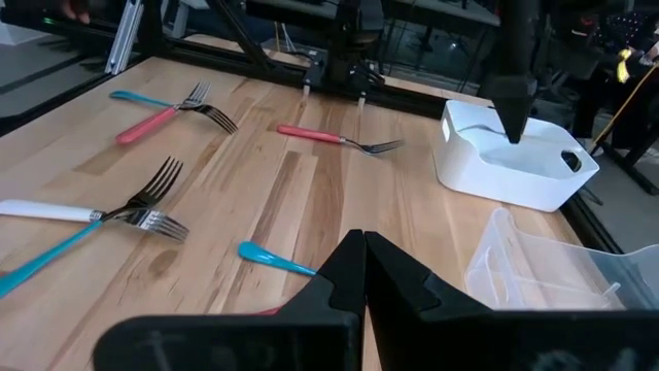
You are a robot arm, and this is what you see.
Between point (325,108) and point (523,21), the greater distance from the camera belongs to point (325,108).
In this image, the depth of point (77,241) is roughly 29.9cm.
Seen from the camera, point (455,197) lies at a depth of 46.3cm.
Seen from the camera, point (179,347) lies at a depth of 3.6cm.
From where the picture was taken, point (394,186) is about 45.8cm away.
